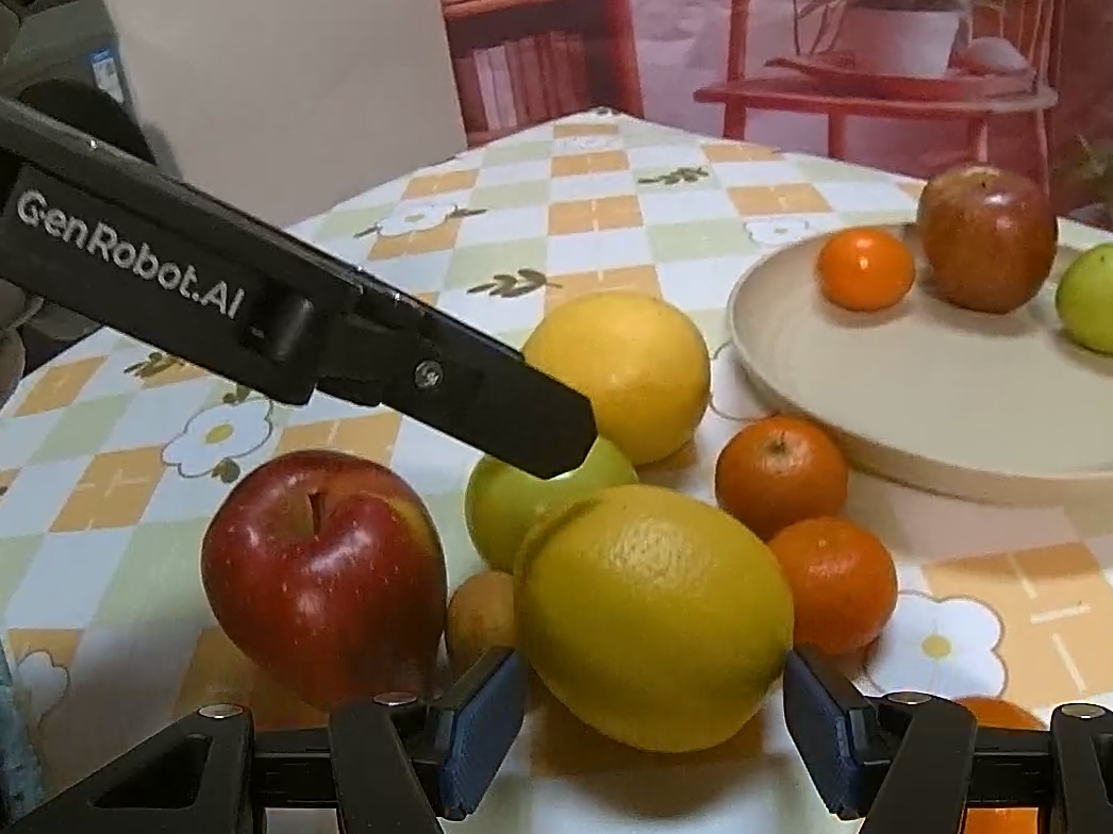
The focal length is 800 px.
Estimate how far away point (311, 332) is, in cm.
9.8
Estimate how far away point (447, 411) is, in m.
0.138
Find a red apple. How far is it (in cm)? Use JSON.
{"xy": [319, 565], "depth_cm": 16.6}
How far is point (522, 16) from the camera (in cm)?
78.4
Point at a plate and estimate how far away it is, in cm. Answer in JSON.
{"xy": [934, 397], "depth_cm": 27.8}
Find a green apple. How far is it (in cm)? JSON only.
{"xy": [1112, 296], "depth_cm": 26.8}
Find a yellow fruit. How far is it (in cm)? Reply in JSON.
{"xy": [657, 617], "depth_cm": 13.6}
